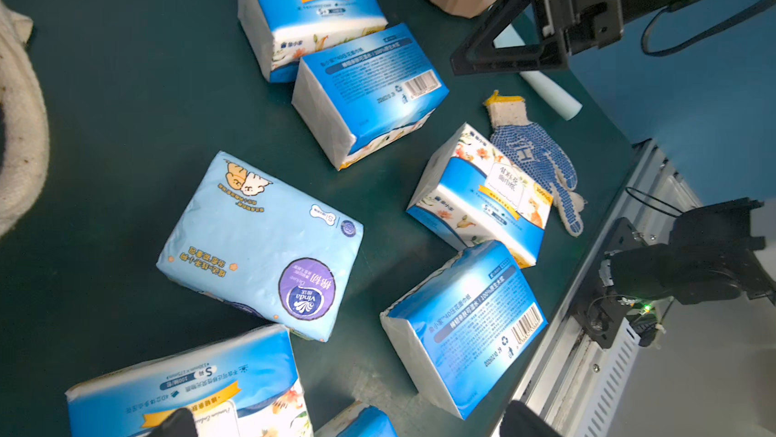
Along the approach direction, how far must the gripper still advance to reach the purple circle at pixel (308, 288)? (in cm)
Looks like 12.7 cm.

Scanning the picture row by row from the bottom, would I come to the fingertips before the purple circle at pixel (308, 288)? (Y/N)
Y.

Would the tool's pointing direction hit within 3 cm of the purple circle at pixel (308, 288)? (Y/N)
N

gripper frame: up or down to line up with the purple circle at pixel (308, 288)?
It's down in the gripper's frame.

